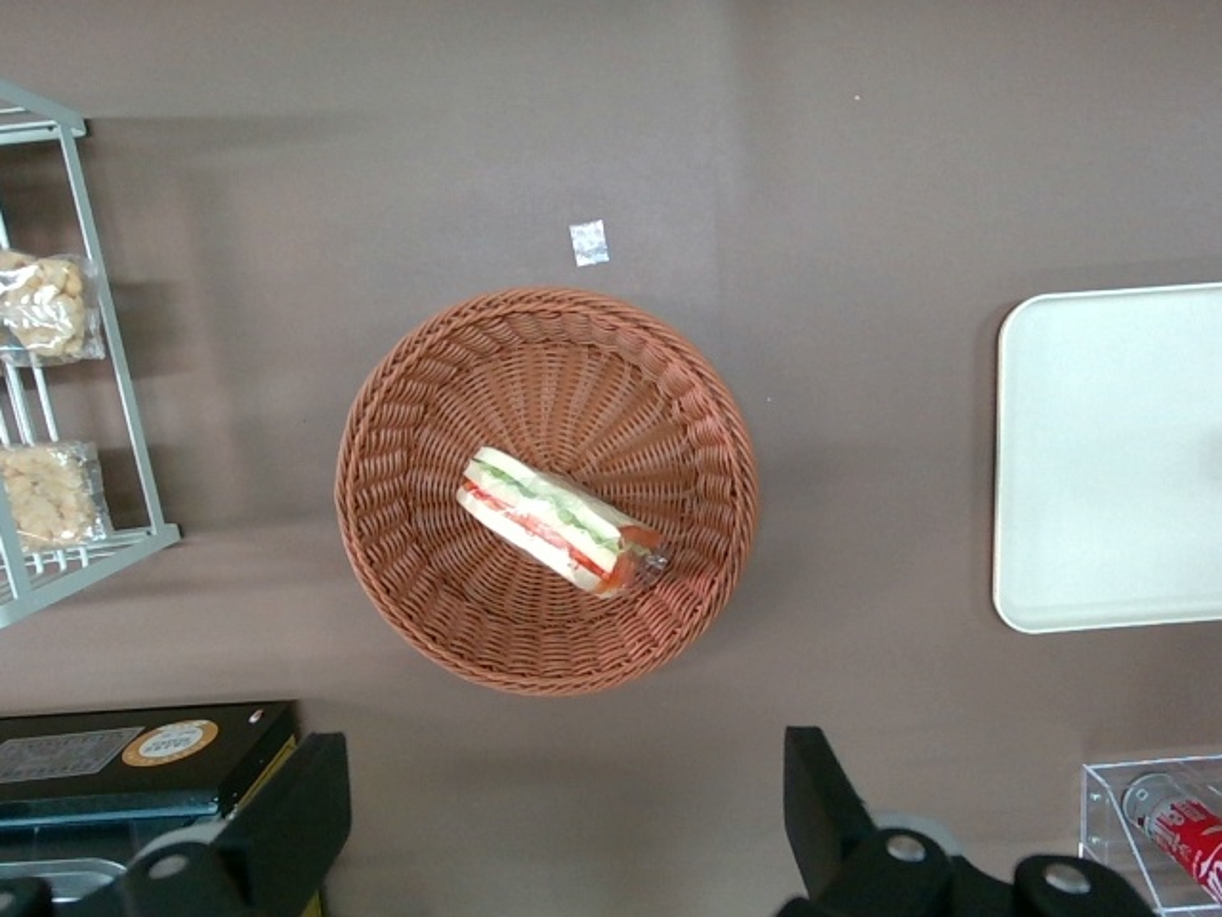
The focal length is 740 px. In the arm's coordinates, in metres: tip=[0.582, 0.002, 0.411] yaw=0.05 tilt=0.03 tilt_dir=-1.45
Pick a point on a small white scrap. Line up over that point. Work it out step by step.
Small white scrap: pixel (589, 241)
Going straight down, the gripper lands at: (596, 437)
Error right in the image: about -0.004 m
Error up in the image: about 0.142 m
Image right, in the arm's axes = (cos(yaw), sin(yaw)) = (cos(0.05), sin(0.05)) = (0.999, 0.050)
Image up, in the arm's axes = (-sin(yaw), cos(yaw)) = (-0.050, 0.999)
Move = error right * image right + error up * image up = -0.004 * (0.999, 0.050) + 0.142 * (-0.050, 0.999) = (-0.011, 0.142) m
New position = tip + move = (0.582, 0.002) + (-0.011, 0.142) = (0.571, 0.144) m
Distance to move = sqrt((-0.011)^2 + 0.142^2) = 0.142 m
Lined up before the move (within 0.02 m)? 0.142 >= 0.02, so no
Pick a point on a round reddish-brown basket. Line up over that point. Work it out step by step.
Round reddish-brown basket: pixel (573, 363)
Going straight down, the gripper lands at: (596, 437)
Error right in the image: about -0.016 m
Error up in the image: about 0.055 m
Image right, in the arm's axes = (cos(yaw), sin(yaw)) = (cos(0.05), sin(0.05)) = (0.999, 0.050)
Image up, in the arm's axes = (-sin(yaw), cos(yaw)) = (-0.050, 0.999)
Move = error right * image right + error up * image up = -0.016 * (0.999, 0.050) + 0.055 * (-0.050, 0.999) = (-0.019, 0.054) m
New position = tip + move = (0.582, 0.002) + (-0.019, 0.054) = (0.563, 0.056) m
Distance to move = sqrt((-0.019)^2 + 0.054^2) = 0.057 m
Lined up before the move (within 0.02 m)? 0.057 >= 0.02, so no
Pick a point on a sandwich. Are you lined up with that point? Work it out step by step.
Sandwich: pixel (558, 522)
Going straight down, the gripper lands at: (596, 437)
Error right in the image: about -0.023 m
Error up in the image: about -0.042 m
Image right, in the arm's axes = (cos(yaw), sin(yaw)) = (cos(0.05), sin(0.05)) = (0.999, 0.050)
Image up, in the arm's axes = (-sin(yaw), cos(yaw)) = (-0.050, 0.999)
Move = error right * image right + error up * image up = -0.023 * (0.999, 0.050) + (-0.042) * (-0.050, 0.999) = (-0.021, -0.043) m
New position = tip + move = (0.582, 0.002) + (-0.021, -0.043) = (0.561, -0.041) m
Distance to move = sqrt((-0.021)^2 + (-0.043)^2) = 0.048 m
Lined up (within 0.02 m)? 0.048 >= 0.02, so no
